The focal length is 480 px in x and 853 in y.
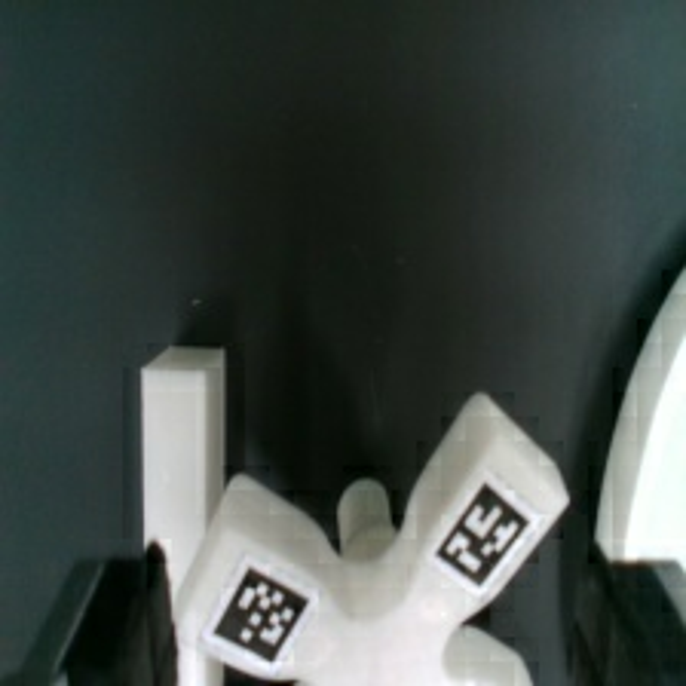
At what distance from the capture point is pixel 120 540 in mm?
190

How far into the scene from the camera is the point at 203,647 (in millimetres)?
137

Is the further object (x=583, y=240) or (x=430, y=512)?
(x=583, y=240)

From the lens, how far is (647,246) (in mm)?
192

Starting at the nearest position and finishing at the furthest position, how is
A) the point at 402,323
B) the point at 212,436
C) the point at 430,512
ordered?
the point at 430,512, the point at 212,436, the point at 402,323

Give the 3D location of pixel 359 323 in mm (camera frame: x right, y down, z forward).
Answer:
(5, -3, 188)

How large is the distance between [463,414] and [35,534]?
16.6cm

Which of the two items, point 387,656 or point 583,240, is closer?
point 387,656

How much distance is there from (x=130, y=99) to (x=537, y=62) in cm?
15.3

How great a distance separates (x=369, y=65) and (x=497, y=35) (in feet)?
0.161

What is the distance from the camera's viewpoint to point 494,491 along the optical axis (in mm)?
131

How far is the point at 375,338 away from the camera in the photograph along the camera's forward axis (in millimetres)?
189

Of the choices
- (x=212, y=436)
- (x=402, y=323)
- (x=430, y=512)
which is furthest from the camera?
(x=402, y=323)

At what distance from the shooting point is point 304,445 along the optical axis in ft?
0.625

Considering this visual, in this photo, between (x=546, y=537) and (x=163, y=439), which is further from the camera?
(x=546, y=537)

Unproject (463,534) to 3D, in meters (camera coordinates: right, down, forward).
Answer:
(0.033, 0.031, 0.136)

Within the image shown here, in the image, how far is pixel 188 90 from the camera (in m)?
0.180

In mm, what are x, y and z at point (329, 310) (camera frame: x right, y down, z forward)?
(-7, -6, 187)

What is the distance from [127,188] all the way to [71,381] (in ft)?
0.154

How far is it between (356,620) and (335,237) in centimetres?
8.1

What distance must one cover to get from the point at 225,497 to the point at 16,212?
0.116 metres

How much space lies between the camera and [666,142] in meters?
0.189

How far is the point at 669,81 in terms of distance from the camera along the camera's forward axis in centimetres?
18.7
